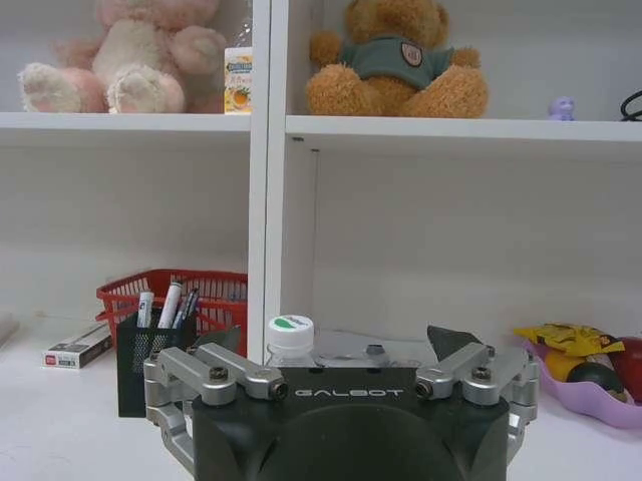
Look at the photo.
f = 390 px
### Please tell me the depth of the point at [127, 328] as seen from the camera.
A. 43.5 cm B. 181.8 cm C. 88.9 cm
A

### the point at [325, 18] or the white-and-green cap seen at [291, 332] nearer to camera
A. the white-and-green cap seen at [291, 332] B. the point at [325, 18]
A

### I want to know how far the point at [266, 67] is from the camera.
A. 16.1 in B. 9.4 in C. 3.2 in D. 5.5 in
A

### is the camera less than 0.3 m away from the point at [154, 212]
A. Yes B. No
B

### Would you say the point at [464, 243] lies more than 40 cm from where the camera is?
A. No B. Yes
B

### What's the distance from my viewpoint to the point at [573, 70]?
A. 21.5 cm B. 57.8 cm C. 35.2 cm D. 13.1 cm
B

